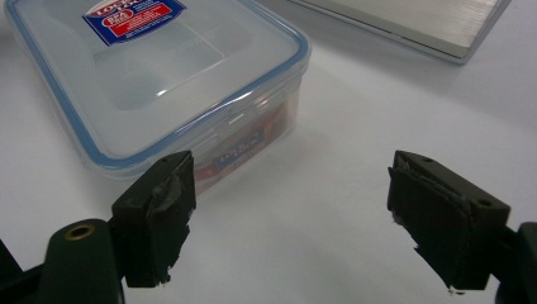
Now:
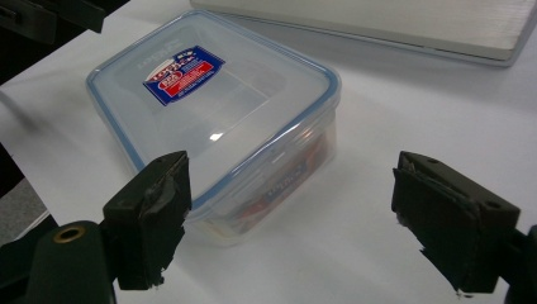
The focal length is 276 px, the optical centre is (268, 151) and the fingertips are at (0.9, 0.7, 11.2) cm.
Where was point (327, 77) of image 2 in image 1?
[297, 41]
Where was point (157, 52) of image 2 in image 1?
out of view
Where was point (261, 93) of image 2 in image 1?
[217, 50]
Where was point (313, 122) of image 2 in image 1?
[278, 85]
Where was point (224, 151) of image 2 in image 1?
[174, 105]
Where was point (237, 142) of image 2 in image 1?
[190, 96]
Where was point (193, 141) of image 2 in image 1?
[136, 91]
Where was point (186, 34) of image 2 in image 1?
out of view
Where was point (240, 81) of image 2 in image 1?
[195, 34]
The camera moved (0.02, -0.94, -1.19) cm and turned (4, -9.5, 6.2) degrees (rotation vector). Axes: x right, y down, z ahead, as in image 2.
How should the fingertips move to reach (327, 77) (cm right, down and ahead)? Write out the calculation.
Same point in image 1: (297, 41)
Lens distortion: small
With the camera's turn undone = (297, 41) rotated by (-4, 9.5, -6.2) degrees = (332, 55)
Disparity in y = 55 - 77 = -22 px
Pixels from centre = 55 - 151 = -96 px
Depth = (focal length · move down - pixels from centre · move ahead) / disparity = (276 · (-0.94) - (-96) · (-1.19)) / (-22) = (-259.44 - 114.24) / (-22) = -373.68 / (-22) = 17.0 cm
Right of the camera = (x - centre x) · depth / focal length = (327 - 268) · 17.0 / 276 = 3.6 cm
Down from the camera = (y - centre y) · depth / focal length = (77 - 151) · 17.0 / 276 = -4.6 cm
From the fingertips = (right, down, depth) - fingertips = (3.6, -4.6, 17.0) - (0.9, 0.7, 11.2) = (2.7, -5.3, 5.8) cm
If I closed now, would that point be between the fingertips? no
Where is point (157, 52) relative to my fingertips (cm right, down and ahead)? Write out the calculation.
Same point in image 1: out of view, so can't triangulate
Depth ≈ 22.4 cm
Right of the camera = (x - centre x) · depth / focal length = (157 - 268) · 22.4 / 276 = -9.0 cm
Down from the camera = (y - centre y) · depth / focal length = (52 - 151) · 22.4 / 276 = -8.0 cm
From the fingertips = (right, down, depth) - fingertips = (-9.0, -8.0, 22.4) - (0.9, 0.7, 11.2) = (-9.9, -8.7, 11.2) cm
If I closed now, would that point be between the fingertips? no
